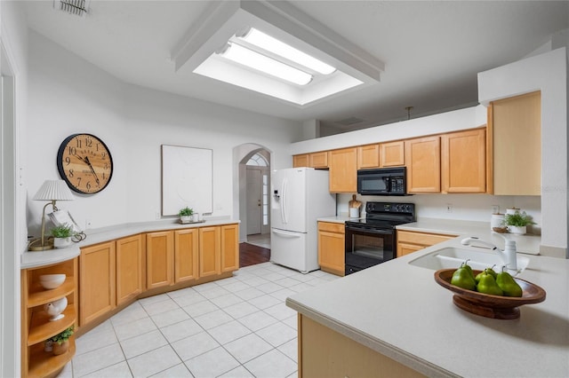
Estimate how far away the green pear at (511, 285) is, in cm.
91.3
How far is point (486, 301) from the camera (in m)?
0.922
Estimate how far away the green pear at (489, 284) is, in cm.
92.7
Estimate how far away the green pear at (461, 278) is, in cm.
98.6
